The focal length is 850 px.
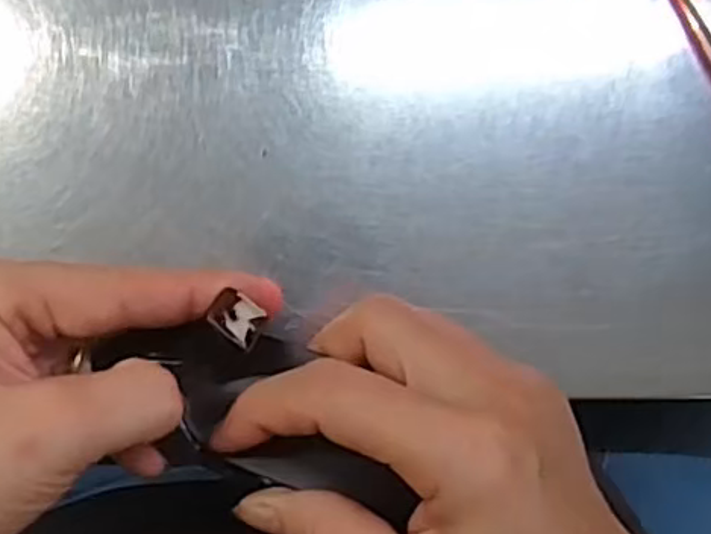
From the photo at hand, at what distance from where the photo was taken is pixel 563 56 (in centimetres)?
32.5

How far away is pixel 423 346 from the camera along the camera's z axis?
24.5 cm

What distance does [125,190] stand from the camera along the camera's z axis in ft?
1.01

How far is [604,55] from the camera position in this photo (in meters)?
0.33

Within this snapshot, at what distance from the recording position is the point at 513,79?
322 mm

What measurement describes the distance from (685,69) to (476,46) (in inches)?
3.06

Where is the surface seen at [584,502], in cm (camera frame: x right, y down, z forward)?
(6.4, 6.6, 23.8)

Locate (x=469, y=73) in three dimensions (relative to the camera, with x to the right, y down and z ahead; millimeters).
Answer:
(41, -70, 320)

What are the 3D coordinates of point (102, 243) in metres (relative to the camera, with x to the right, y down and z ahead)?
(-0.093, -0.008, 0.307)

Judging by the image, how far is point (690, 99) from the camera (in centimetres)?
32.9

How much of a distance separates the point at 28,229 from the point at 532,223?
0.18 meters

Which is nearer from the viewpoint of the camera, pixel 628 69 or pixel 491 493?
pixel 491 493

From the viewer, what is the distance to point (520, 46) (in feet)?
1.06

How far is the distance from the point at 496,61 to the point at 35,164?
17.2cm

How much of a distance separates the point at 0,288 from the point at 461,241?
0.17 meters

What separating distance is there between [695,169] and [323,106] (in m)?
0.14

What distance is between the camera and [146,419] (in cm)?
22.1

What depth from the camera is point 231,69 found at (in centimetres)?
31.3

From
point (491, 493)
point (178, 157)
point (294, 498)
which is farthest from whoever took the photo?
point (178, 157)

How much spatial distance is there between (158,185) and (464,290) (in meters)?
0.12

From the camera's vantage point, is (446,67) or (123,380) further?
(446,67)

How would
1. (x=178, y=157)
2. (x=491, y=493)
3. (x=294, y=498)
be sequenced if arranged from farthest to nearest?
(x=178, y=157) → (x=294, y=498) → (x=491, y=493)
